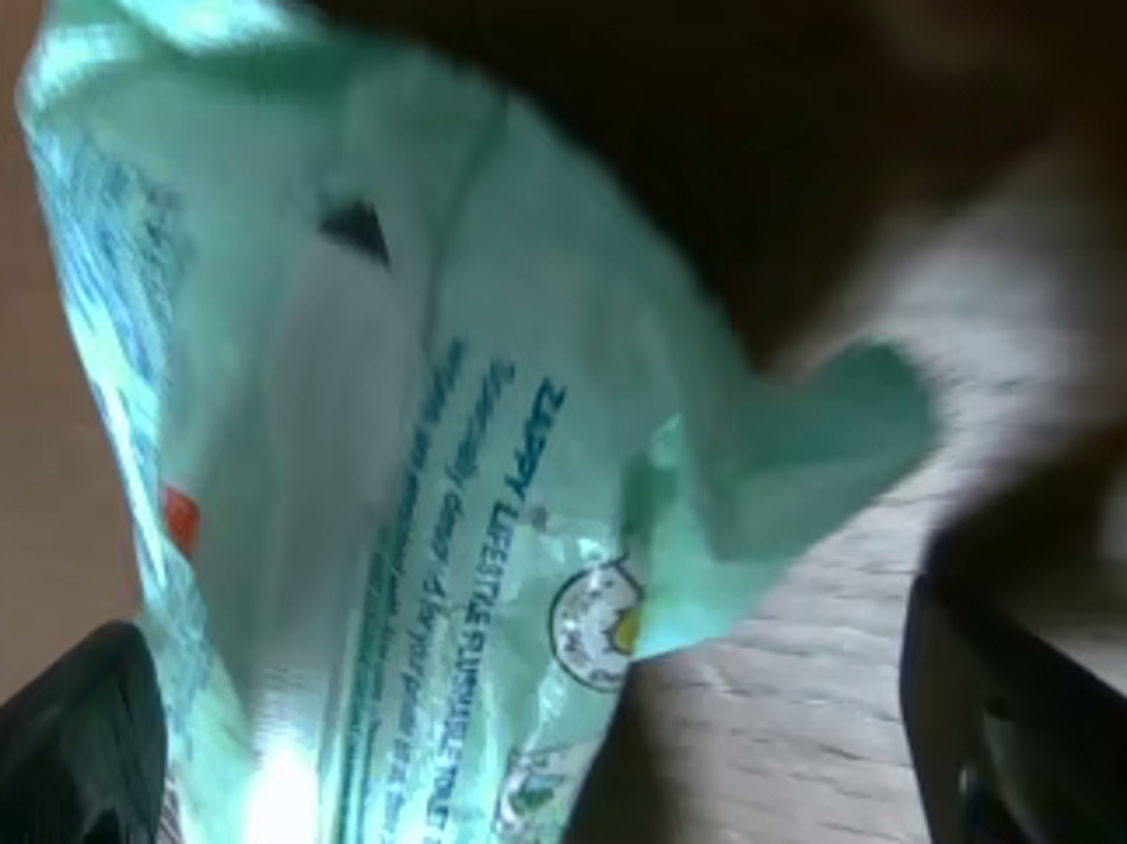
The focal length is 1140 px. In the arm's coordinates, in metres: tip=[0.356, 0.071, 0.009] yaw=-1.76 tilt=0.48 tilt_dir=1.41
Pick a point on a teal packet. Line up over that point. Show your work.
Teal packet: pixel (481, 481)
Spot straight below the gripper: (494, 698)
Gap right in the picture ≈ 0.005 m
Gap up in the picture ≈ 0.029 m
Picture right, in the arm's axes = (cos(yaw), sin(yaw)) = (cos(-1.76), sin(-1.76)) = (-0.188, -0.982)
Picture up, in the arm's axes = (-sin(yaw), cos(yaw)) = (0.982, -0.188)
Move = gap right × picture right + gap up × picture up = 0.005 × (-0.188, -0.982) + 0.029 × (0.982, -0.188) = (0.028, -0.010) m
Target = tip + move = (0.356, 0.071) + (0.028, -0.010) = (0.384, 0.061) m
Distance to move = √(0.028² + (-0.010)²) = 0.030 m
Lined up already (within 0.02 m)? 0.030 ≥ 0.02, so no
